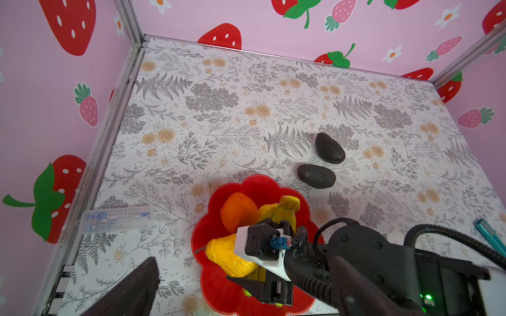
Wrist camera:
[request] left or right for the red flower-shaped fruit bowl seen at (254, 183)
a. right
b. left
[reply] a
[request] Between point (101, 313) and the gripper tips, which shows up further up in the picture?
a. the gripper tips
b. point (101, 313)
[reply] a
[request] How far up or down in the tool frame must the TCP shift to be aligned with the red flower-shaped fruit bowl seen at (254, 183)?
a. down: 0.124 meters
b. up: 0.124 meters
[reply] a
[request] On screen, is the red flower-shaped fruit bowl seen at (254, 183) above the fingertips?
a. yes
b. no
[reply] a
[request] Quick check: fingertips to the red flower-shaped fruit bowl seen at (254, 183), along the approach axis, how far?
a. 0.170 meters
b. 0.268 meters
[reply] b
